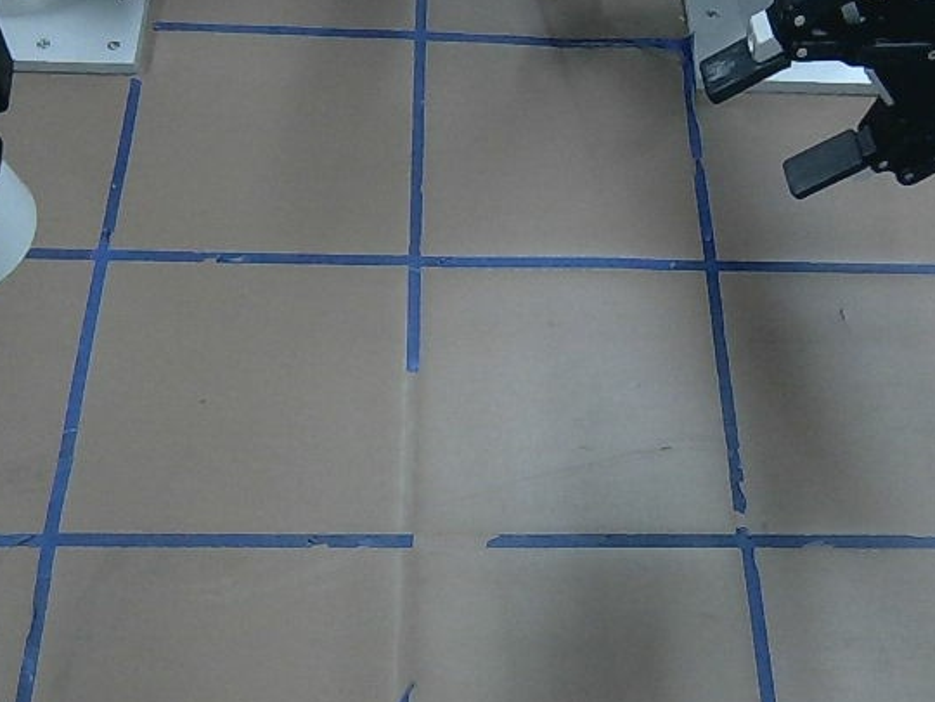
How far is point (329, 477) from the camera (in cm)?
87.2
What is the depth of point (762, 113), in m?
1.060
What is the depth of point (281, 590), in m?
0.830
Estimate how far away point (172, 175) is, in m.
0.997
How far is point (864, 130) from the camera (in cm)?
58.4
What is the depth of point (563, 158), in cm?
103.2
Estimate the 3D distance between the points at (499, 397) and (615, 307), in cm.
12.3
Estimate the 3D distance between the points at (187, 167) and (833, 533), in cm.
59.2
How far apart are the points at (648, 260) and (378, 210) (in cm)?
22.5
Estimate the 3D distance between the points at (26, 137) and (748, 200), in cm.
60.9
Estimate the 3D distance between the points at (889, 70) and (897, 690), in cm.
46.4
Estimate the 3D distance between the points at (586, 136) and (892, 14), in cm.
54.8
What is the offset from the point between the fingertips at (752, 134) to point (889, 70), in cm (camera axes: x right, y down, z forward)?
5.1, -2.0, -4.3
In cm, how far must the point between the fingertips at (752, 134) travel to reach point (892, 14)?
8.7
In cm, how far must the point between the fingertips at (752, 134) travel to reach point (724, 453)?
37.8
